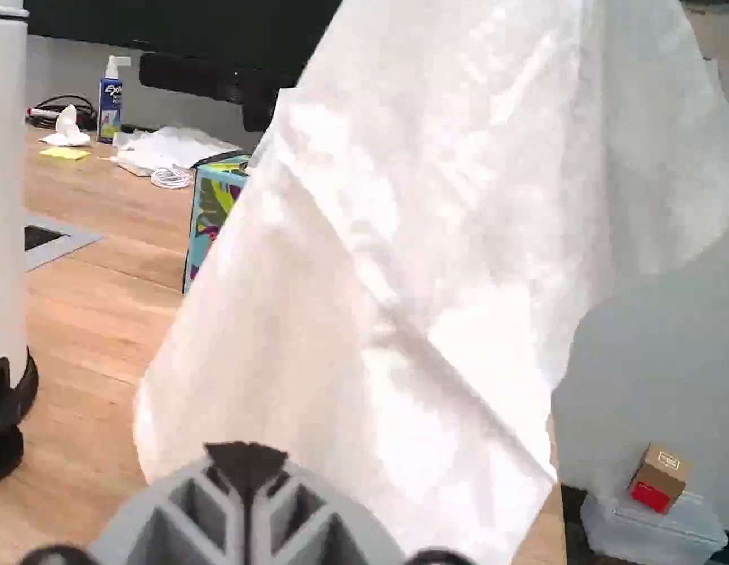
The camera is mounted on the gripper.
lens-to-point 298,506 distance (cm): 10.1
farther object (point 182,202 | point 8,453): point 182,202
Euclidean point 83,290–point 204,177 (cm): 16.1
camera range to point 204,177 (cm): 47.6
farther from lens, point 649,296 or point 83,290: point 649,296
